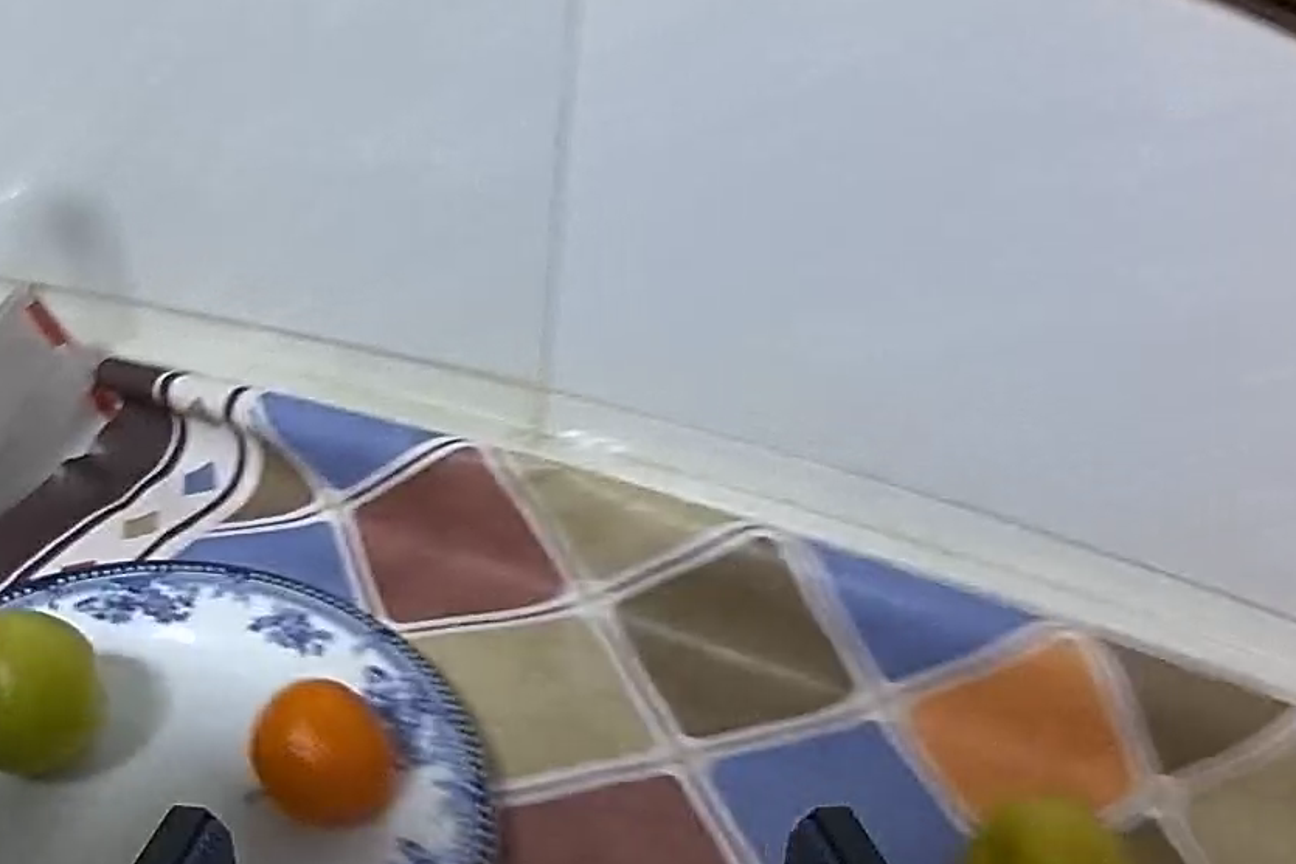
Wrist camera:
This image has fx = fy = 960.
Q: The orange at (322, 753) is fixed in place; which horizontal direction should the green fruit at (27, 691) be shifted to reach it?
A: right
Q: Estimate the width of the orange at (322, 753): is it below 9 centimetres?
A: yes
